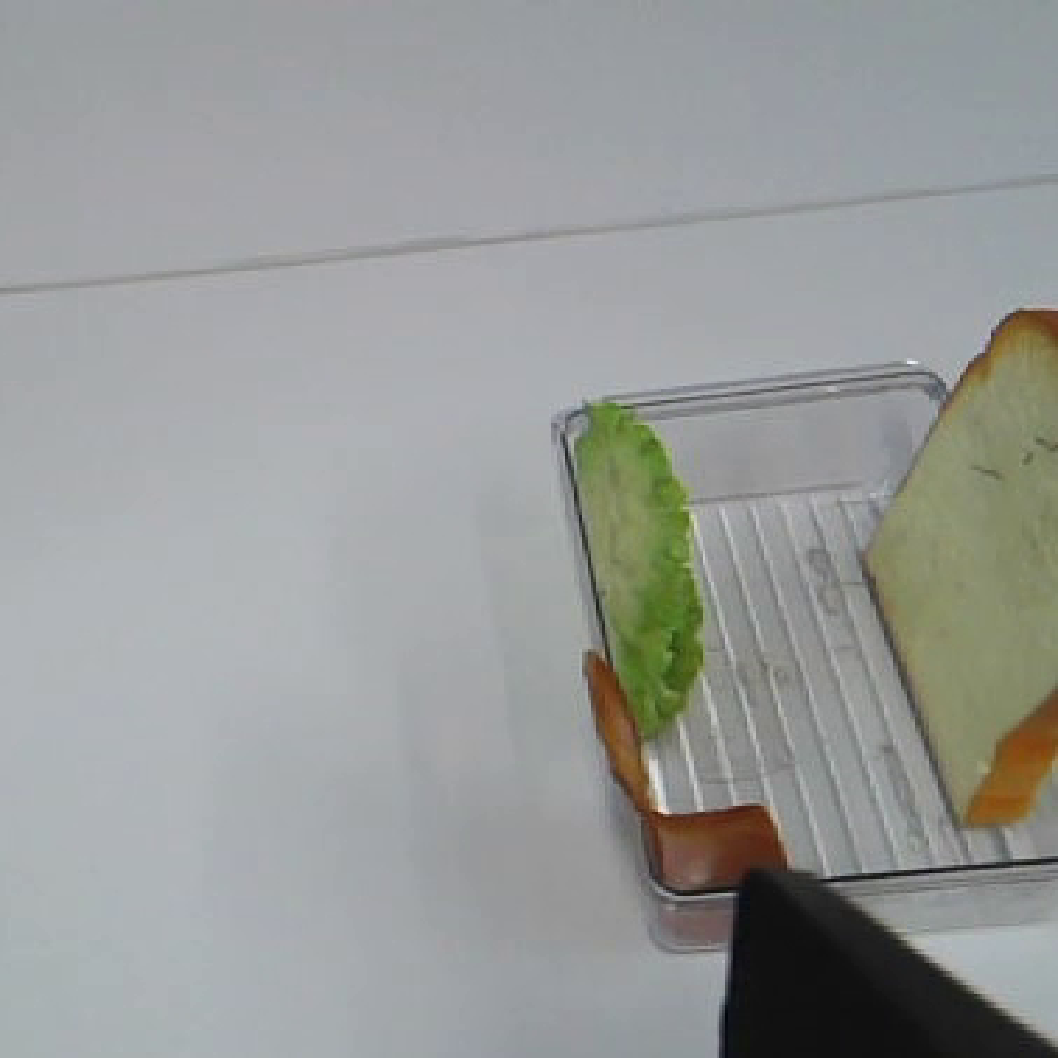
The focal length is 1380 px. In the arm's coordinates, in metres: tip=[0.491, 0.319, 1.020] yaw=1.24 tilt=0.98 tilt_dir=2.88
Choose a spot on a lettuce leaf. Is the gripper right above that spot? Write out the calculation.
Lettuce leaf: pixel (639, 561)
Going straight down, the gripper lands: below the picture
Offset right in the picture ≈ 0.075 m
Offset up in the picture ≈ 0.213 m
Picture right, in the arm's axes = (cos(yaw), sin(yaw)) = (cos(1.24), sin(1.24)) = (0.325, 0.946)
Picture up, in the arm's axes = (-sin(yaw), cos(yaw)) = (-0.946, 0.325)
Move = offset right × picture right + offset up × picture up = 0.075 × (0.325, 0.946) + 0.213 × (-0.946, 0.325) = (-0.177, 0.140) m
Target = tip + move = (0.491, 0.319) + (-0.177, 0.140) = (0.314, 0.459) m
Distance to move = √((-0.177)² + 0.140²) = 0.226 m
Lined up (within 0.02 m)? 0.226 ≥ 0.02, so no
